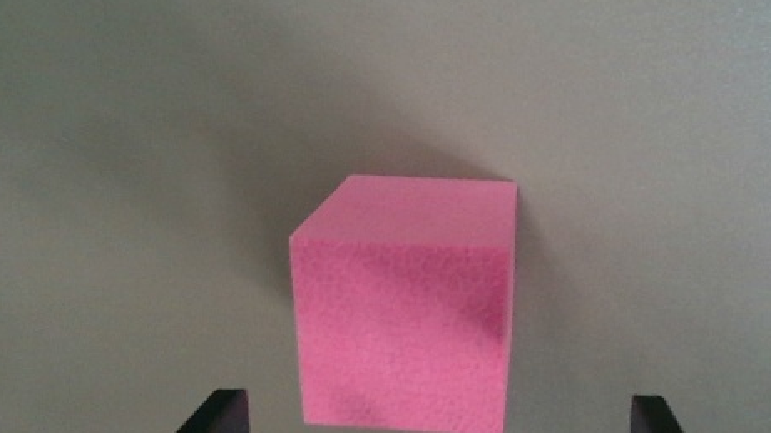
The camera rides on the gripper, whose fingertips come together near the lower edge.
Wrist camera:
[request] From fingertips to the red block, what's the distance?
1) 3.2 centimeters
2) 6.1 centimeters
[reply] 1
